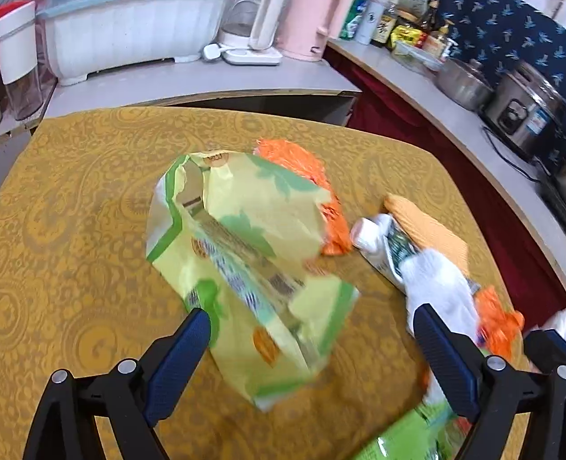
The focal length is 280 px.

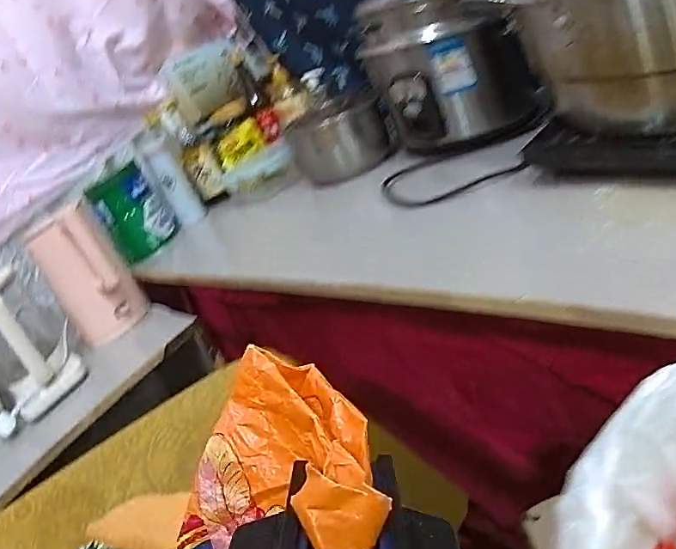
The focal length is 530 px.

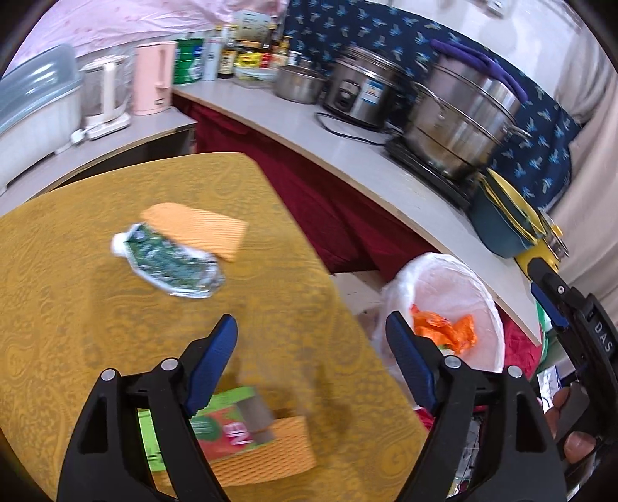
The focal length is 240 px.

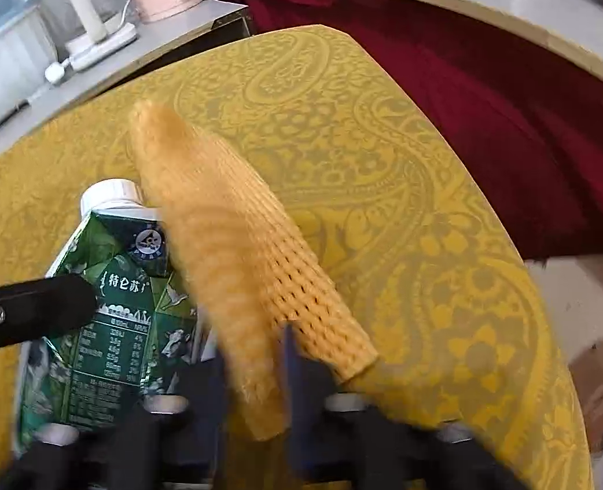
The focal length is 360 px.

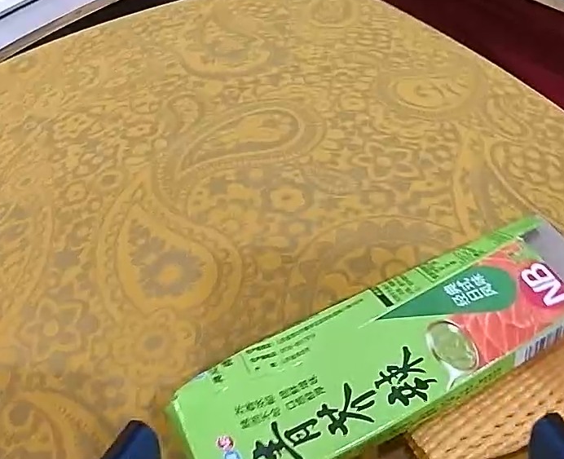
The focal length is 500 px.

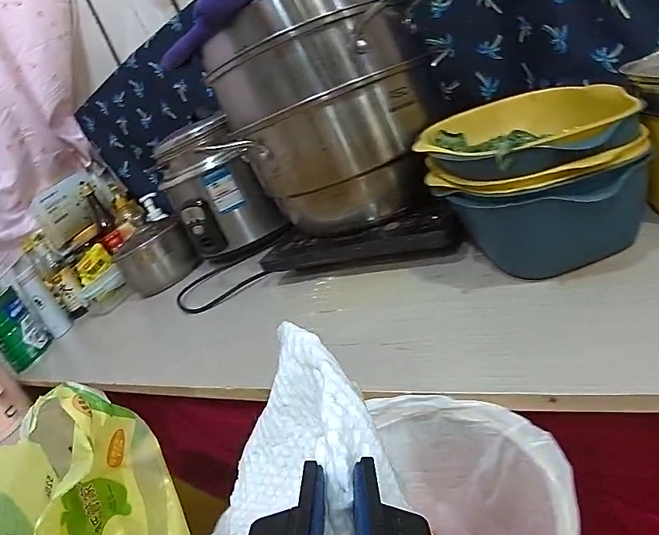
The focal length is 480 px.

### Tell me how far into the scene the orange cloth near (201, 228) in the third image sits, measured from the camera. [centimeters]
The camera is 27.8 centimetres from the orange cloth near (201, 228) in the third image.

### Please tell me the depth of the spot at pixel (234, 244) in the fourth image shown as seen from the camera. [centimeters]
Close to 11.8 centimetres.

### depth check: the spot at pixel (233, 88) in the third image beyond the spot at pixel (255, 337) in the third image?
Yes.

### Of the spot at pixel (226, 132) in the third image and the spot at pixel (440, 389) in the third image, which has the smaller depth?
The spot at pixel (440, 389) in the third image is closer.

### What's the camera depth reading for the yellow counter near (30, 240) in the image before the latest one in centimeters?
Somewhere near 25.2 centimetres.

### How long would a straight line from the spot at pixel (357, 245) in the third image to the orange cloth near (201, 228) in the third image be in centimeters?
The distance is about 47.1 centimetres.

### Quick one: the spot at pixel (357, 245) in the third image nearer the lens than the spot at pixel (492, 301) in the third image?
No.

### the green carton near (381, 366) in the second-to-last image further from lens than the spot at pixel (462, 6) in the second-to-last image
No.

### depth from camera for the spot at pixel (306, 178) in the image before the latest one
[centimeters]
I'd say 27.3 centimetres.

